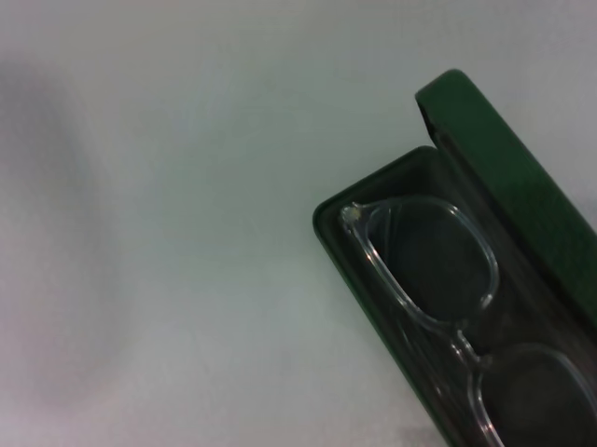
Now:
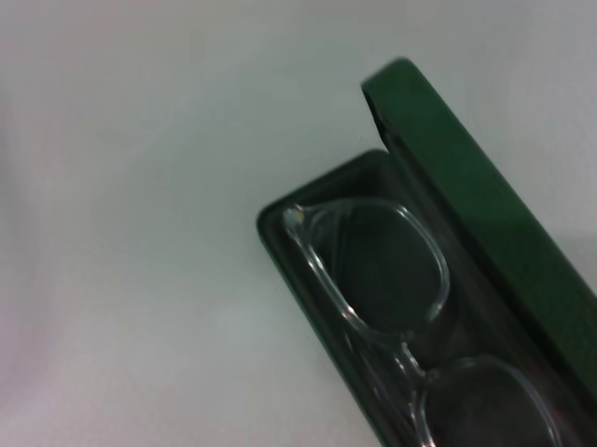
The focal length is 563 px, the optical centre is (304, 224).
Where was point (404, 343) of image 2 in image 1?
[459, 330]
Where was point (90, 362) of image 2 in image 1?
[167, 348]
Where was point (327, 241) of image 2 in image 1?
[381, 235]
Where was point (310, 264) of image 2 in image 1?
[368, 257]
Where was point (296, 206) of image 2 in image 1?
[353, 204]
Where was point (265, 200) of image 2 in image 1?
[319, 196]
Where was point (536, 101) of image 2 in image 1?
[582, 92]
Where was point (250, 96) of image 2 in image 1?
[302, 96]
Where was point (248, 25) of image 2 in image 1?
[298, 27]
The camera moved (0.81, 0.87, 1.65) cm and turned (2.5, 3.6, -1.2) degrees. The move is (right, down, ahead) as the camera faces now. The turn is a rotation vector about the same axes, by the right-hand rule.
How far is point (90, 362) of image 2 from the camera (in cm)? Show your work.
In image 1: (167, 348)
Lens distortion: small
Corrected for the turn = (167, 348) rotated by (-2.5, -3.6, 1.2) degrees = (124, 373)
Parallax in x = 124 - 90 = 34 px
Pixels from centre = 124 - 304 = -180 px
Depth = (focal length * move right - pixels from centre * move ahead) / parallax = (563 * 0.81 - (-180) * 1.65) / 34 = (456.03 - (-297)) / 34 = 753.03 / 34 = 22.1 cm
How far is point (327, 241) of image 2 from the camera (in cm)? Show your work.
In image 1: (381, 235)
Lens distortion: small
Corrected for the turn = (381, 235) rotated by (-2.5, -3.6, 1.2) degrees = (345, 261)
Parallax in y = 261 - 241 = 20 px
Pixels from centre = 261 - 224 = 37 px
Depth = (focal length * move down - pixels from centre * move ahead) / parallax = (563 * 0.87 - 37 * 1.65) / 20 = (489.81 - 61.05) / 20 = 428.76 / 20 = 21.4 cm
